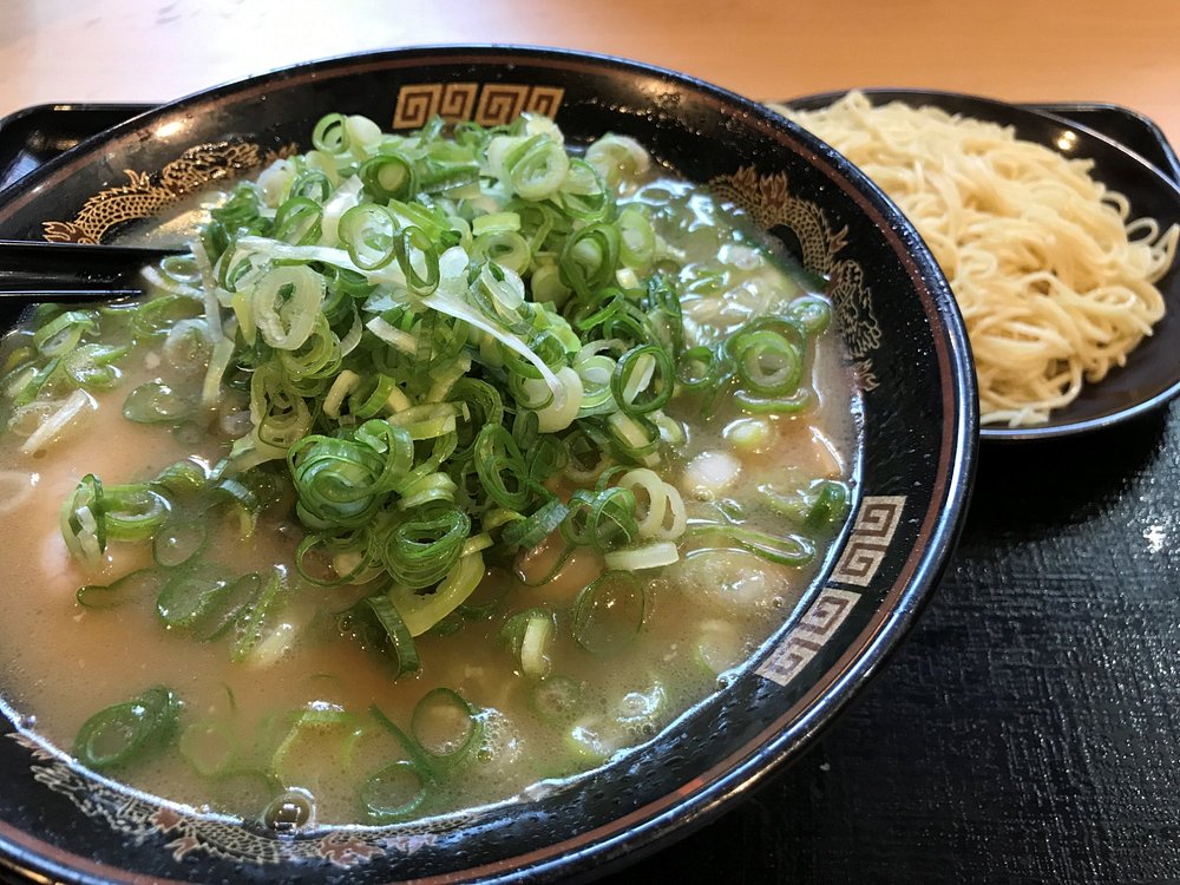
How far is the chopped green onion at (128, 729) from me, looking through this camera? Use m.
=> I'd estimate 0.20 m.
